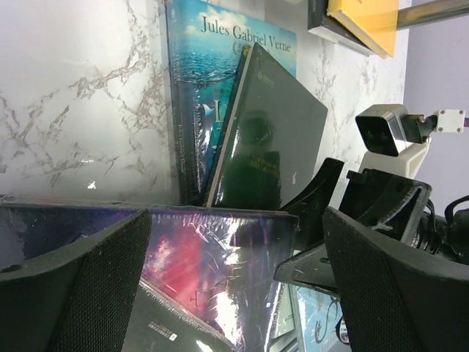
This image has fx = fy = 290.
[request] Of the two sideways gaps around the top book @ 370,18, is the gap to the left border the smaller one?
A) yes
B) no
[reply] B
[request] If the teal book @ 209,36 and the top book @ 370,18 are sorted by x with reverse=True, which ends up last, the top book @ 370,18 or the teal book @ 209,36?
A) the top book
B) the teal book
[reply] B
[request] In image coordinates where y increases downward, which object has the smaller y value: the teal book @ 209,36 or the dark green book @ 274,125?
A) the teal book
B) the dark green book
[reply] A
